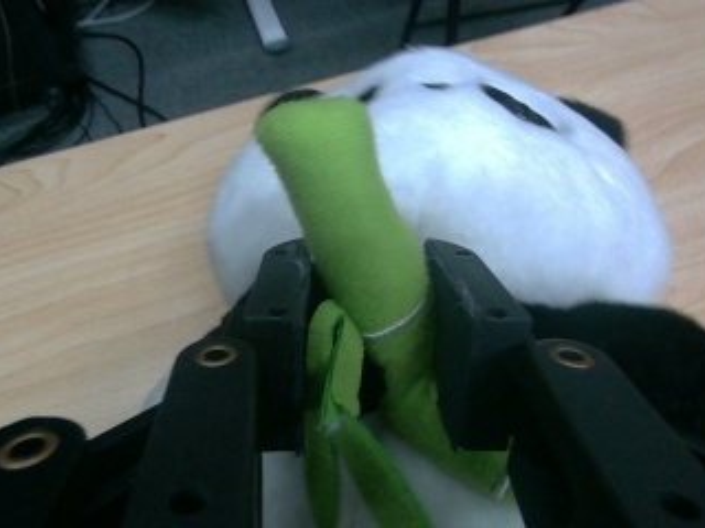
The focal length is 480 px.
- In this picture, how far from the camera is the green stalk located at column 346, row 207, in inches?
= 3.3
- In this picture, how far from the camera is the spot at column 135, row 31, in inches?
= 56.7
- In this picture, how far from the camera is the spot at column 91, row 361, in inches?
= 8.0
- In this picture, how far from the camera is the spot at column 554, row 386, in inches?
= 2.6
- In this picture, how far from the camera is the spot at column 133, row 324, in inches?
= 8.4
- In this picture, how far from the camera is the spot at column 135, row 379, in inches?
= 7.8
